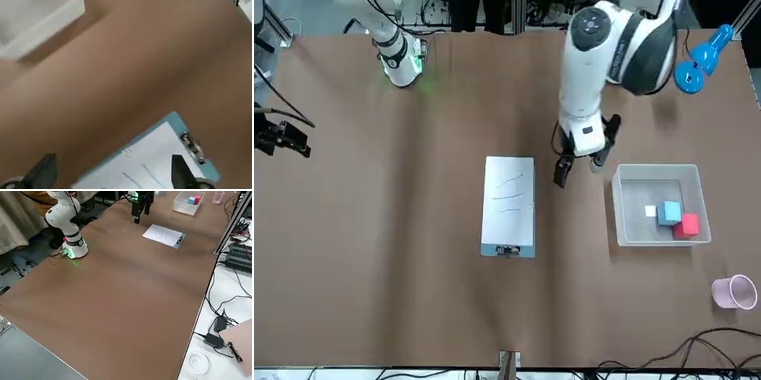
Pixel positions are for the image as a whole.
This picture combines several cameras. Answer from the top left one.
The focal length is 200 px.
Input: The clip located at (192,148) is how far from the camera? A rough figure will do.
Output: 20 inches
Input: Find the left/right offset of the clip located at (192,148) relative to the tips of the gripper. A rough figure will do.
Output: Right: 7 inches
